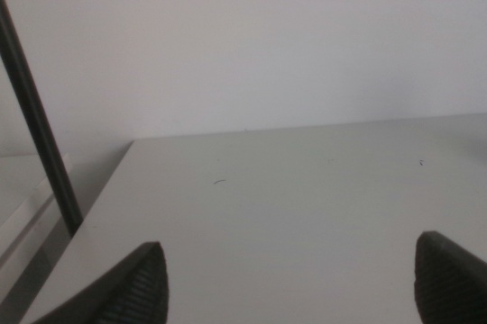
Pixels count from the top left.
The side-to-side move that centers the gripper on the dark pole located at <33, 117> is 25 cm left.
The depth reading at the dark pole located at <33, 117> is 40 cm.
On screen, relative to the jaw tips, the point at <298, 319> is lower.
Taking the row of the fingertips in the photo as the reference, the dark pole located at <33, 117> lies above it.
